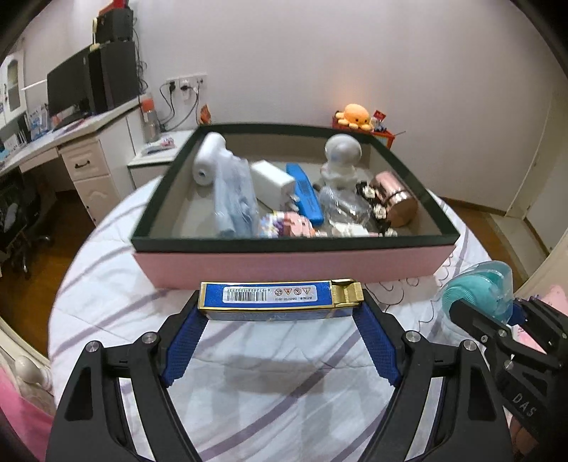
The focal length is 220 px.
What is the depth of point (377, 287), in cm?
18.2
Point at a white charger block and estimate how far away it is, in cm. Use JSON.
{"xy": [275, 186], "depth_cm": 21.2}
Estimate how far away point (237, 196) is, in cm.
16.0
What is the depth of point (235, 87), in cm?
100.0
